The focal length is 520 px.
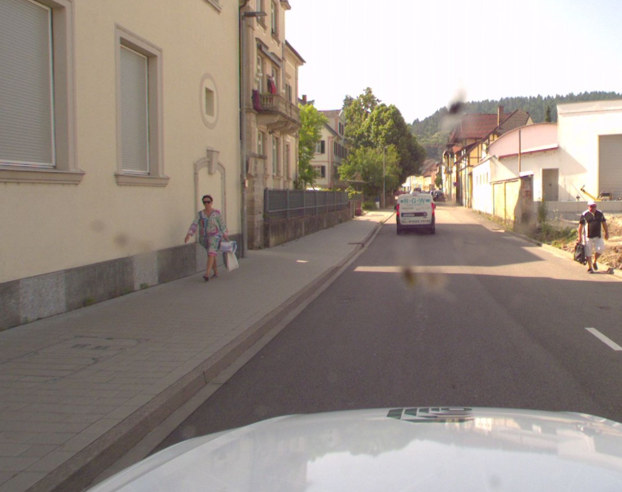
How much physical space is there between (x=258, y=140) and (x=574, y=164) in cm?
1850

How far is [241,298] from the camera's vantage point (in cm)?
874

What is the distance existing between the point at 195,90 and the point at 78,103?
3.91 metres

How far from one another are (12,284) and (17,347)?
1180mm

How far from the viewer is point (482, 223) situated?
29729 mm

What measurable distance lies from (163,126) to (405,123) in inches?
2633

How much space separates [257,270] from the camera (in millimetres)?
12098

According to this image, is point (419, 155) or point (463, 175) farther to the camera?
point (419, 155)

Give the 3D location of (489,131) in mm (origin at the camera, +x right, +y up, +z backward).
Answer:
(21002, 13156, -57242)

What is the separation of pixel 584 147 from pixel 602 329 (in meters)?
26.5

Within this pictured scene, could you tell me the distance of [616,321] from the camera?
641 centimetres

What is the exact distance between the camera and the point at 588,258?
1105 centimetres

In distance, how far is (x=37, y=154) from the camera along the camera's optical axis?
7.55m

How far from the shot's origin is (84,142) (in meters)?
8.17

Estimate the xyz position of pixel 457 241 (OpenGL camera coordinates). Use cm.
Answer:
(573, 17, -1948)

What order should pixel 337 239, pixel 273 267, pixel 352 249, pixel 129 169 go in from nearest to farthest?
pixel 129 169
pixel 273 267
pixel 352 249
pixel 337 239

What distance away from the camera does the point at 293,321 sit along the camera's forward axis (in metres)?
7.59

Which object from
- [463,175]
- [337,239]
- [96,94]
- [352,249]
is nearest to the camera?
[96,94]

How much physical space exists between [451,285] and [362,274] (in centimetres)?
275

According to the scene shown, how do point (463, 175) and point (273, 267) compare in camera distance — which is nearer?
point (273, 267)

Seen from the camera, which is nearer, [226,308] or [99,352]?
[99,352]

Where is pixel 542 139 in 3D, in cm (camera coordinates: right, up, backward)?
(1995, 894, -4113)

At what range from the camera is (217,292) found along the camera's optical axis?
926 cm
